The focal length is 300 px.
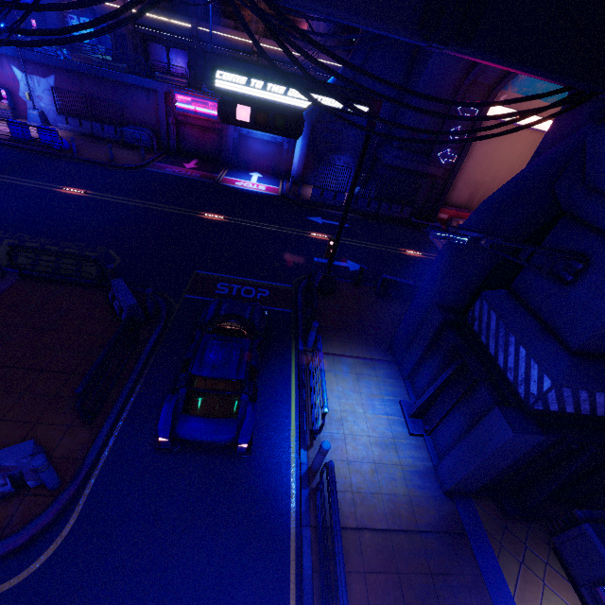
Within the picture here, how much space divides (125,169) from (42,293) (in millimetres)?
14194

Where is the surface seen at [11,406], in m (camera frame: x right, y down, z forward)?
(-6.68, 2.38, 6.95)

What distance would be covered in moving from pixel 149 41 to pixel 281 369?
32.1m

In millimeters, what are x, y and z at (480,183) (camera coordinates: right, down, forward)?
(14174, -9437, 24062)

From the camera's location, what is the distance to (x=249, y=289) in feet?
41.5

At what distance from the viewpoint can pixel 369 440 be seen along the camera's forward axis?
808 cm

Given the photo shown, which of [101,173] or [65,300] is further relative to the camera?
[101,173]

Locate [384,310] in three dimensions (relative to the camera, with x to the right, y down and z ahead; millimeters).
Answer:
(3544, 348, 13109)

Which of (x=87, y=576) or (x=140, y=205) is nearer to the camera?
(x=87, y=576)

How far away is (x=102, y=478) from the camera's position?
6.36 metres

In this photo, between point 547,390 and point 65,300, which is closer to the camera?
point 547,390

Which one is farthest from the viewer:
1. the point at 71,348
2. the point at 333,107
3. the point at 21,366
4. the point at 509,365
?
the point at 333,107

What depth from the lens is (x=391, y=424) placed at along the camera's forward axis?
28.3ft

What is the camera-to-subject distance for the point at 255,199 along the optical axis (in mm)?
21000

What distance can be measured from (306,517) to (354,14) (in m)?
10.4

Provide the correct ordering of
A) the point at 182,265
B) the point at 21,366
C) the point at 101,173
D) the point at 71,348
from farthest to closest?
the point at 101,173
the point at 182,265
the point at 71,348
the point at 21,366

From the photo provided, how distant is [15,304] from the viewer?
9.27 metres

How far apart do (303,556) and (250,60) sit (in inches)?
1316

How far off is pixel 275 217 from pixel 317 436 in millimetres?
14619

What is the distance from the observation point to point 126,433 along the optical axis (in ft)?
23.5

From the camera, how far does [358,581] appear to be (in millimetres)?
5730

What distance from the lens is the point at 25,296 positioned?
9625 millimetres

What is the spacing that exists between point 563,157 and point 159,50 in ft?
108
